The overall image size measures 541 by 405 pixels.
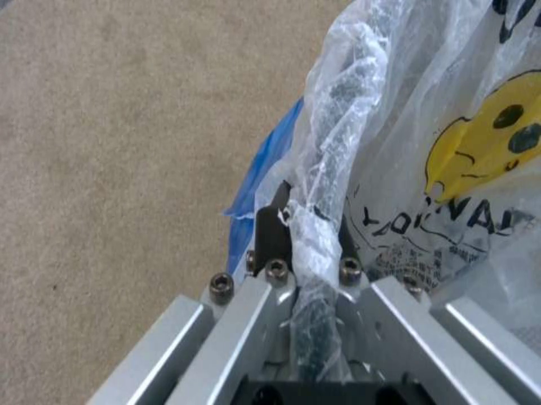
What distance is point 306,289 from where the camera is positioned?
95mm

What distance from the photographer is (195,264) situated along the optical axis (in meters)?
0.39

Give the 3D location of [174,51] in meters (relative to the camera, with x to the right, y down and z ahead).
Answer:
(-0.175, -0.211, 0.498)

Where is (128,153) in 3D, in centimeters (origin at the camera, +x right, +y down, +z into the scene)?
(-22.0, -6.0, 42.1)

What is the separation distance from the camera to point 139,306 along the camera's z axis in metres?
0.35

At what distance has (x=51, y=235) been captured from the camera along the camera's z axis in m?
0.36

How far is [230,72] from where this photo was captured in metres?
0.50

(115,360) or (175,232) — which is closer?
(115,360)

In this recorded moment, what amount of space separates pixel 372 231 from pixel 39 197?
43.7cm

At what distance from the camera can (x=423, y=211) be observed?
0.23 metres

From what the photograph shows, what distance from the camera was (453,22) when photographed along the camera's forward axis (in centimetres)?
13.7

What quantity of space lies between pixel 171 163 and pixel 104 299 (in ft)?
0.56

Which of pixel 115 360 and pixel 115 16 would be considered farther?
pixel 115 16

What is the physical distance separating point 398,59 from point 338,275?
10.4 cm

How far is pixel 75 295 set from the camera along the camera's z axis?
347mm

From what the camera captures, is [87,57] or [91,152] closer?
[91,152]
